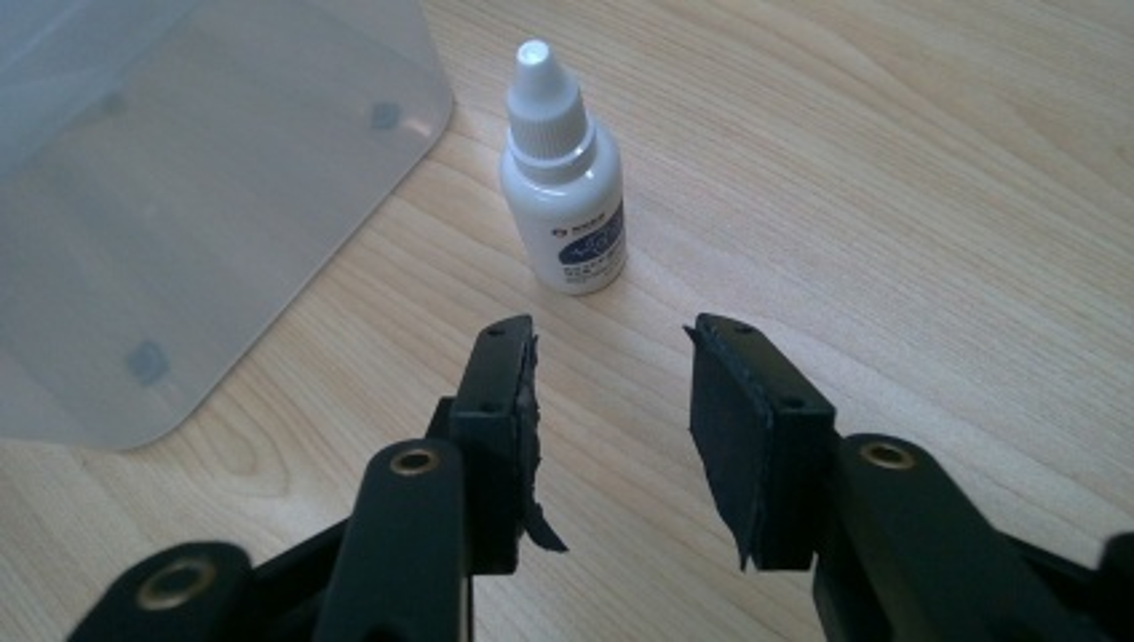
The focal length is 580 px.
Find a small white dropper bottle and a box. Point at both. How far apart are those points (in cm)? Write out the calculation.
Small white dropper bottle: at (562, 172), depth ≈ 13.2 cm
Box: at (175, 201), depth ≈ 14.0 cm
Offset across the image ≈ 9.5 cm
Depth offset = 14.0 − 13.2 = 0.8 cm
Total distance = √(offset across the image² + depth offset²) = √(9.5² + 0.8²) = 9.5 cm
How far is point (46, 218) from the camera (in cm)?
11.9
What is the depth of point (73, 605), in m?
0.169
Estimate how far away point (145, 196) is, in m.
0.133
